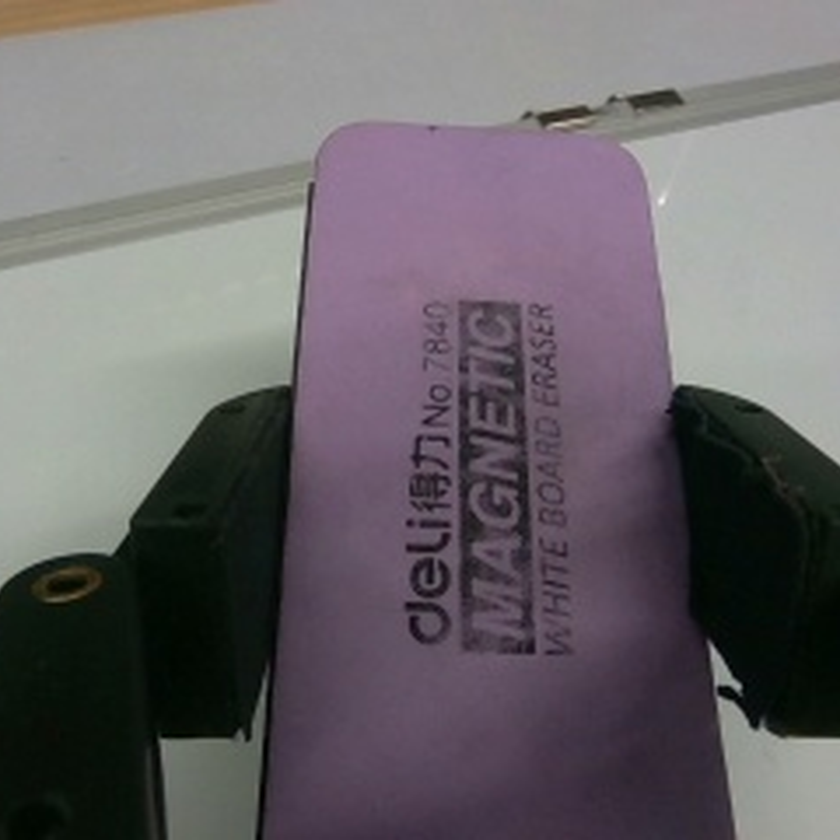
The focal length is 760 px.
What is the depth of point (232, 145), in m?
0.25
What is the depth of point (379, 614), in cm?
8.0
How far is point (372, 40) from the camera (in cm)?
28.6
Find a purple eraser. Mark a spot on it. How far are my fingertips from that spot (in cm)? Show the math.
Where the fingertips would meet: at (478, 464), depth ≈ 11.2 cm
Purple eraser: at (495, 712), depth ≈ 7.7 cm
Ahead = object depth − fingertip depth = 7.7 − 11.2 = -3.5 cm
Right of the fingertips ≈ -0.2 cm
Down from the fingertips ≈ 2.3 cm
Straight-line distance = √(ahead² + right² + down²) = √((-3.5)² + (-0.2)² + 2.3²) = 4.2 cm
